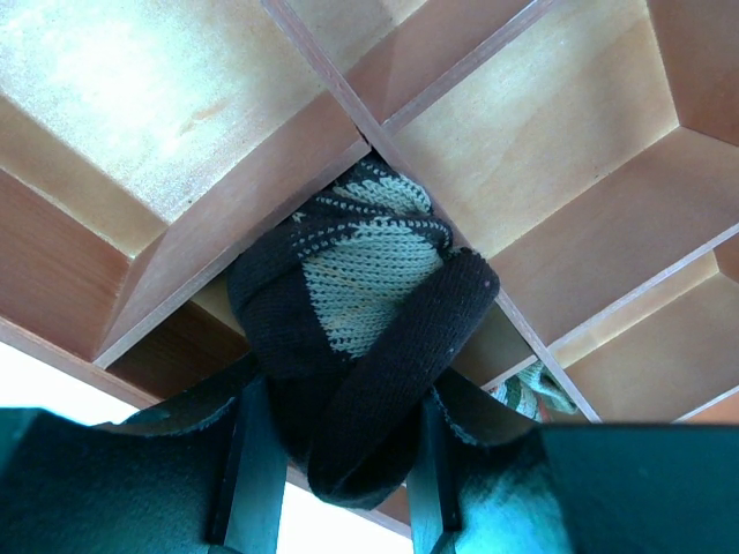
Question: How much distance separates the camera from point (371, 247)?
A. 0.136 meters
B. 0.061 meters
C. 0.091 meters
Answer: C

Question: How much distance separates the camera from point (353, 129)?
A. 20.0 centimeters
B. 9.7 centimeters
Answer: B

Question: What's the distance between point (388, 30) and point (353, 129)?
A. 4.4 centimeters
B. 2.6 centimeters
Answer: A

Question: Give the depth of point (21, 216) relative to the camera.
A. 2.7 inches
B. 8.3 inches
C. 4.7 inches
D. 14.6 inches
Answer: C

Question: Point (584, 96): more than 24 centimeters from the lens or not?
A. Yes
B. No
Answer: B

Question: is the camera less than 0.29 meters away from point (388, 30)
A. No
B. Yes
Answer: B

